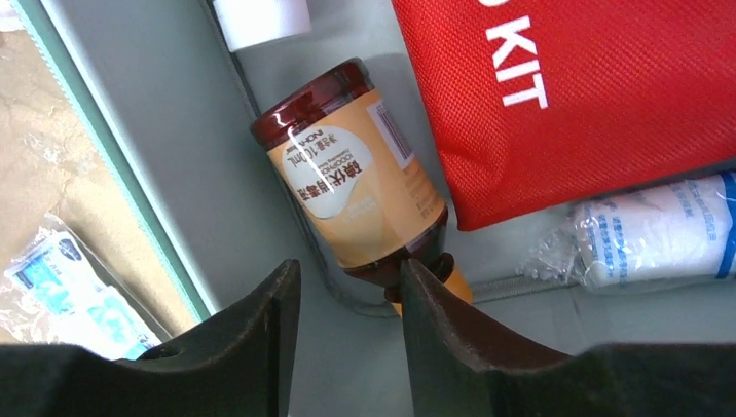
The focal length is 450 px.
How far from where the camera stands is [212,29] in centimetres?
16.7

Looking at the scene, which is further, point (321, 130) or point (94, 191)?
point (94, 191)

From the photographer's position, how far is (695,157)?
138 mm

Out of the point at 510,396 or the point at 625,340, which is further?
the point at 625,340

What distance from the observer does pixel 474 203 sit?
15.9 centimetres

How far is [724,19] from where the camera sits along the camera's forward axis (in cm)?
12.0

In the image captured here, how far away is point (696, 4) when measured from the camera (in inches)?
4.73

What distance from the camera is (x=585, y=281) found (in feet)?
0.497

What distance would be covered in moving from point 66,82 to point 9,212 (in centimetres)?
18.7

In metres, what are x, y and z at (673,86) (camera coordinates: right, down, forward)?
(0.087, -0.034, 0.129)

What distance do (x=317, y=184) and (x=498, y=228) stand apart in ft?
0.257

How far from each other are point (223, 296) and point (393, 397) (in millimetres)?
70

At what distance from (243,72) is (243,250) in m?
0.073

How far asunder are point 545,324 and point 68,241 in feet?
0.776

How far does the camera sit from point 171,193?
0.126 meters

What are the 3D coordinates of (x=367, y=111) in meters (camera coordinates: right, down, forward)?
(0.000, -0.030, 0.142)

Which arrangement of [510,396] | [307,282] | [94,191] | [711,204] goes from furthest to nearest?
[94,191], [307,282], [711,204], [510,396]

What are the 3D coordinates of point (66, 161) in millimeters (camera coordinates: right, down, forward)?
(-154, -24, 222)

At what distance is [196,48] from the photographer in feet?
0.508

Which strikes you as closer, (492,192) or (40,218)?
(492,192)

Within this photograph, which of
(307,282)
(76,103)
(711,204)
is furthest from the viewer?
(307,282)

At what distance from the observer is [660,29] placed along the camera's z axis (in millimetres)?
124

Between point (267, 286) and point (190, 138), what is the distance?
5.9 centimetres
